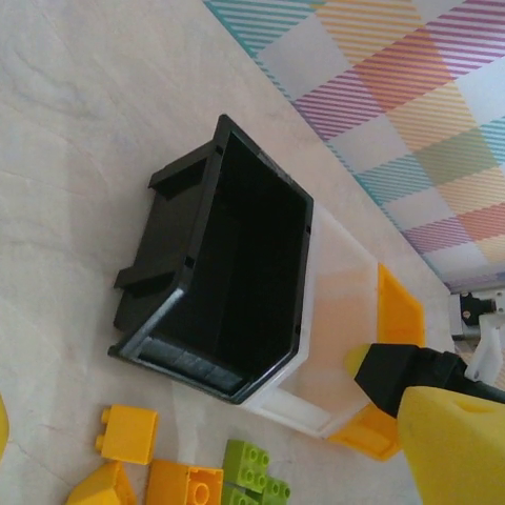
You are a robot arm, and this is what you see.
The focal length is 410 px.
How far into the scene is the black bin at 173,221, counting from the camera? ~10.9 in.
quick check: the white bin at 336,316 or the yellow brick closer to cam? The yellow brick.
From this photo, how wide is the yellow brick? ~1.3 in.
